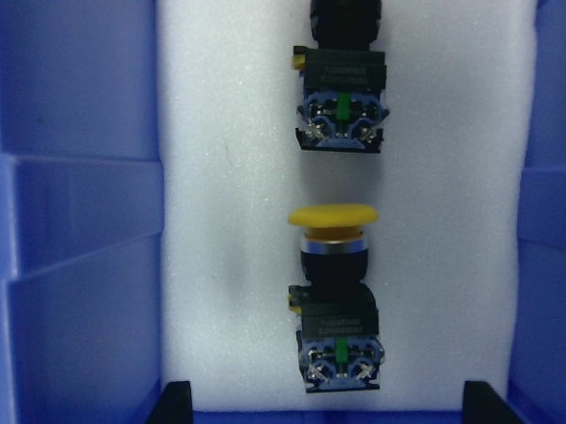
| claw alignment to the blue bin seen at (x=76, y=171) | Left by 7.9 cm, up by 7.8 cm |
